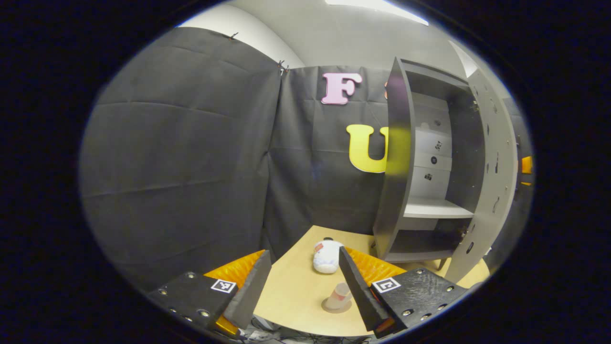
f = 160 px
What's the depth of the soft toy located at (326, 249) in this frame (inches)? 21.2 in
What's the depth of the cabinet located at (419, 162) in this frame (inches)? 23.5 in
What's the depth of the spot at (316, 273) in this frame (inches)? 19.6 in
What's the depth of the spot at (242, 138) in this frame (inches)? 30.8 in
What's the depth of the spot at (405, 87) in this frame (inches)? 13.0 in
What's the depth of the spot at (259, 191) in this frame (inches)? 36.7 in
